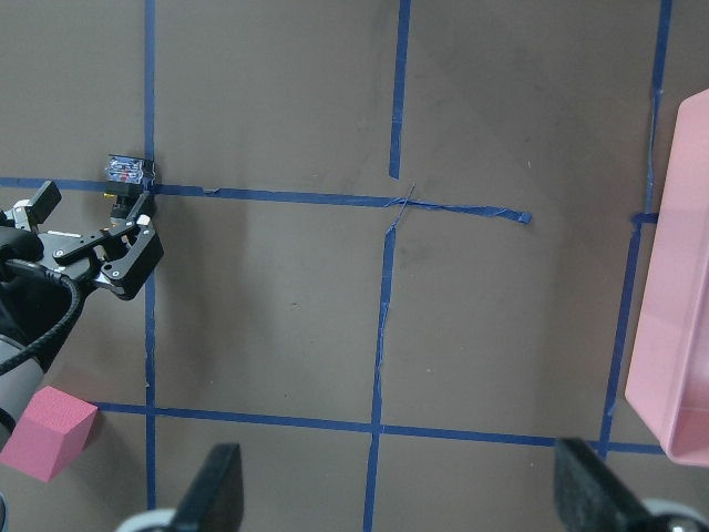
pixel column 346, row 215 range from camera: 51 centimeters
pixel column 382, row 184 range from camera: 50 centimeters
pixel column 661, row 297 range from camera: 46 centimeters
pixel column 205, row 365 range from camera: 54 centimeters
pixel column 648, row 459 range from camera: 53 centimeters
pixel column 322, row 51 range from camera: 48 centimeters
